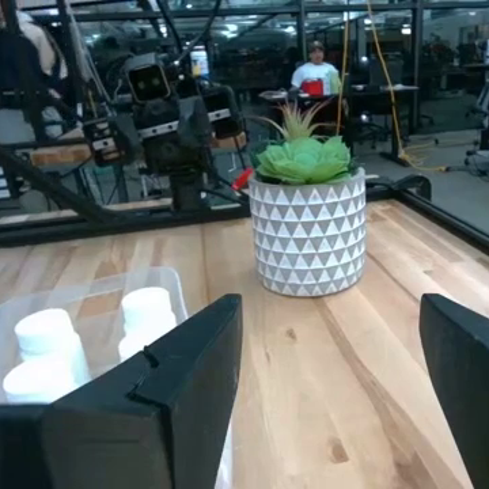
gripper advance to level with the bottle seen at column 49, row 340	6in
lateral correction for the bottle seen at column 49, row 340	left
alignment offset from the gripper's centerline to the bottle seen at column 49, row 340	7in left, then 4in down
